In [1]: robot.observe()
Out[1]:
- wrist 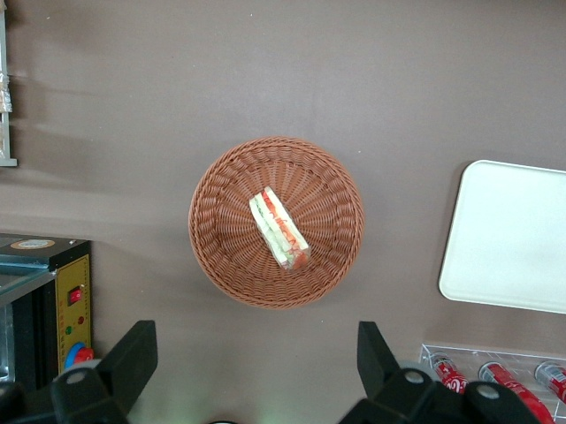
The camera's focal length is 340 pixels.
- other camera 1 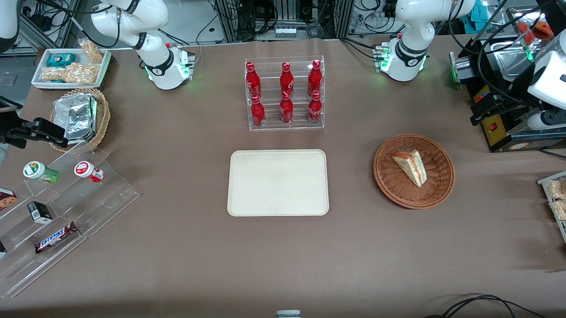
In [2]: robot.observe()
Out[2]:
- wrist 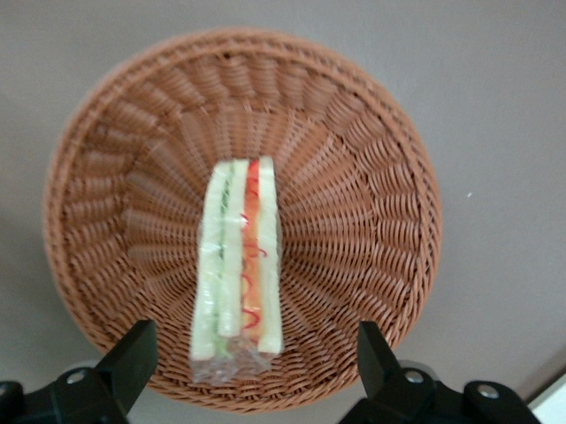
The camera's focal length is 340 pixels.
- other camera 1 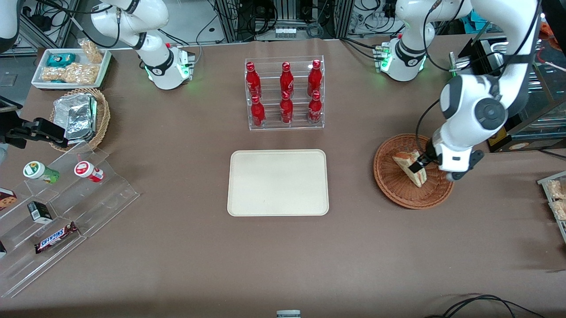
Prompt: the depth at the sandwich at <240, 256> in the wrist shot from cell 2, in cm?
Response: 20.4 centimetres

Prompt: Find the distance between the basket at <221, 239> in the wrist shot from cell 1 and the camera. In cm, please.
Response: 61.9 centimetres

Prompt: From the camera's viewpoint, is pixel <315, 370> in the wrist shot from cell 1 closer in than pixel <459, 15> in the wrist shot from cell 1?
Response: No

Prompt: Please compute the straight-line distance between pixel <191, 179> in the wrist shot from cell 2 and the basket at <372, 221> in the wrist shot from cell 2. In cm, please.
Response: 15.6 centimetres

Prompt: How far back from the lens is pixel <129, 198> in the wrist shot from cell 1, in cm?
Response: 61.8 centimetres

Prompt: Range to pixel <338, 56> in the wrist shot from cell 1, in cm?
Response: 57.9 centimetres

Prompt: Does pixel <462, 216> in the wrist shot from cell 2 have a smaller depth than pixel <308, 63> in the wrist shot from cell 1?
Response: Yes

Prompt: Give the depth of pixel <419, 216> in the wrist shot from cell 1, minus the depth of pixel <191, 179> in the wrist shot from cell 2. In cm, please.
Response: 34.2 centimetres

